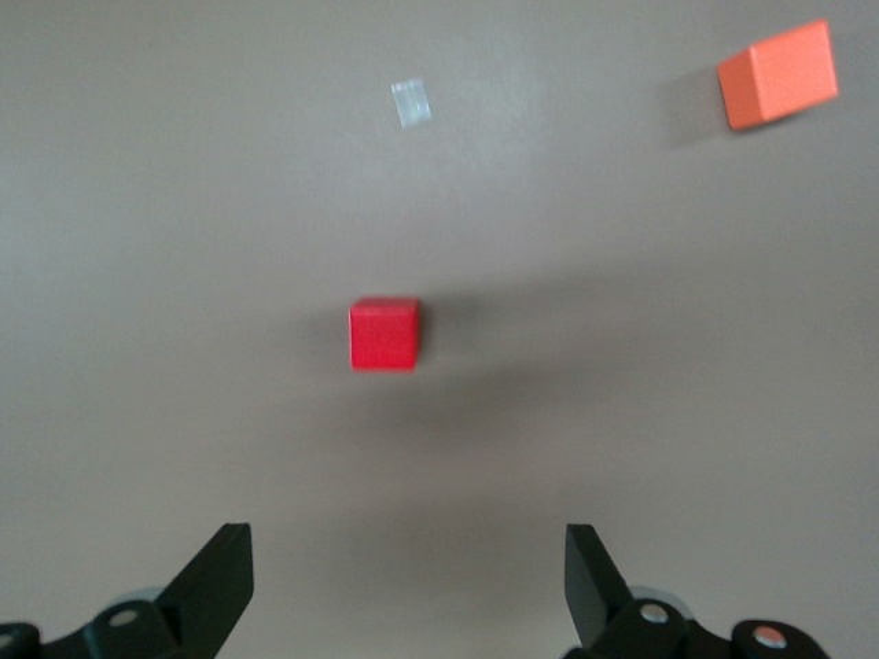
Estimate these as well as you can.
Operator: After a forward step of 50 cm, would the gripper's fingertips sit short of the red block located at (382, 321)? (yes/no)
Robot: no
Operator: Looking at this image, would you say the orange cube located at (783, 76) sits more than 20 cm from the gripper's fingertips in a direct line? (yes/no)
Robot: yes
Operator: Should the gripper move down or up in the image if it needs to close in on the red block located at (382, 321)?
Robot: up
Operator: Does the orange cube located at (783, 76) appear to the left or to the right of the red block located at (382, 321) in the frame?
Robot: right
